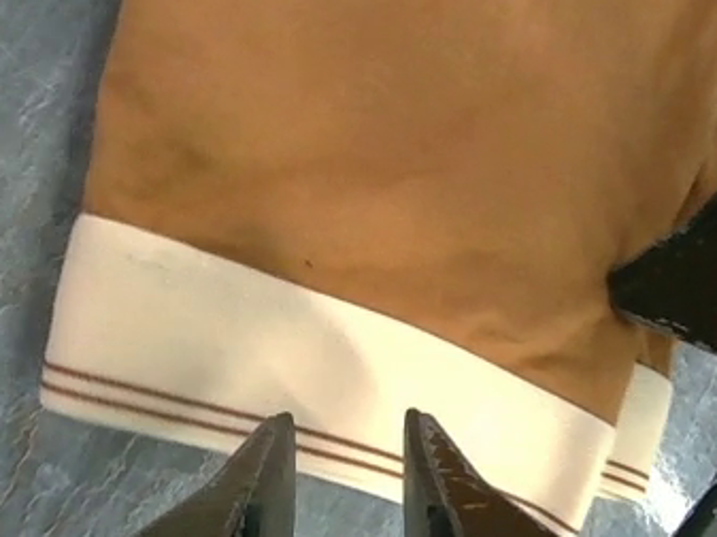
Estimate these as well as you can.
What's the approach distance from the fingertips to the brown fabric at [437, 60]? Use a full sentence. -> Only counting the approach direction, the brown fabric at [437, 60] is forward of the fingertip plane by 91 mm.
does the gripper need to shift right to line up with the brown fabric at [437, 60]
(yes/no) -> yes
